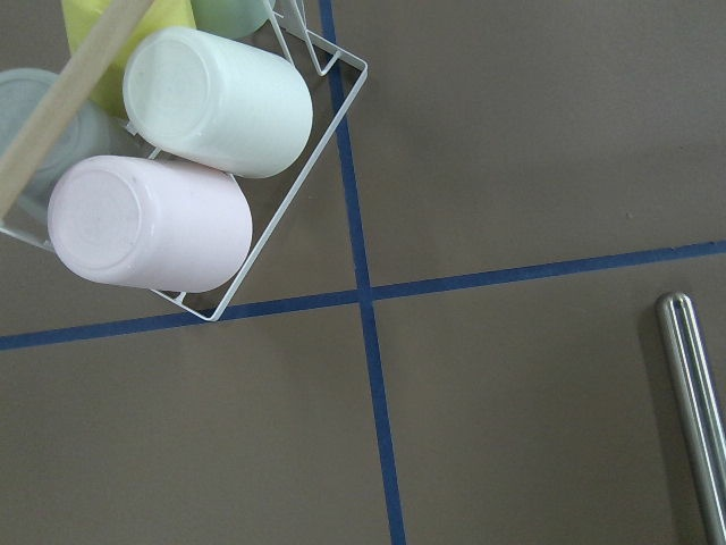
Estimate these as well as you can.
I want to know how far point column 214, row 512 is from the camera. Round it. -> about 37cm
What distance is point column 651, row 277 from the camera at? Round it. -> about 39cm
Of the two, point column 583, row 240 and point column 145, row 69, which is closest to the camera? -> point column 145, row 69
Given point column 670, row 103 and point column 285, row 64, return the one closer to the camera. -> point column 285, row 64
depth of point column 218, row 427
Round it. -> about 38cm
